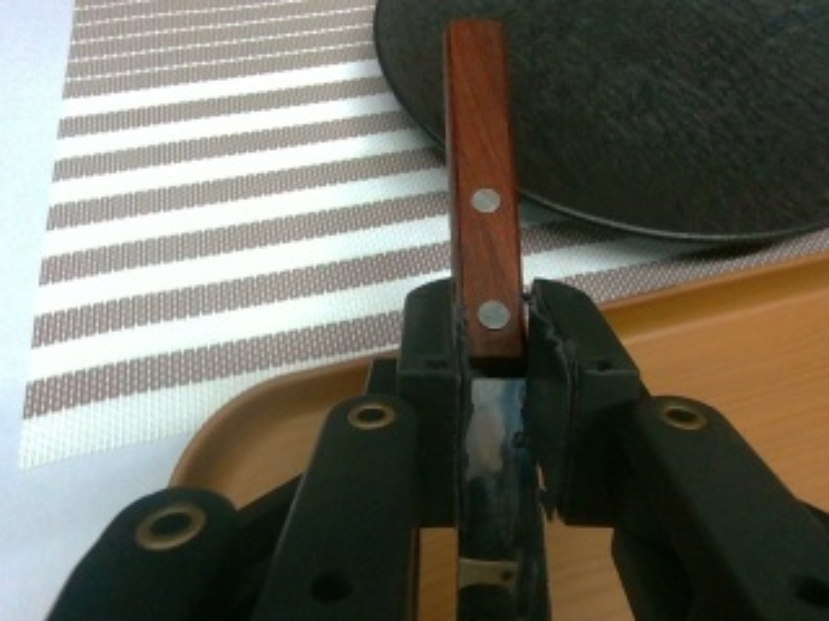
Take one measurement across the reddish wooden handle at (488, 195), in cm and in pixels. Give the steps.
True size ≈ 1.2 cm
Opposite edges: (451, 198), (515, 194)
Apparent size = √((515 − 451)² + (198 − 194)²) = 64 px
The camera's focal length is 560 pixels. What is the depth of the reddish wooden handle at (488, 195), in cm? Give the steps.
Depth = focal length × true size ÷ apparent size = 560 × 1.2 ÷ 64 = 10.5 cm
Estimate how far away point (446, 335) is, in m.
0.085
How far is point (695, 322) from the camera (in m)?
0.170
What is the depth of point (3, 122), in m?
0.214
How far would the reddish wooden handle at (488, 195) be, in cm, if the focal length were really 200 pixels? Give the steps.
Depth = focal length × true size ÷ apparent size = 200 × 1.2 ÷ 64 = 3.8 cm
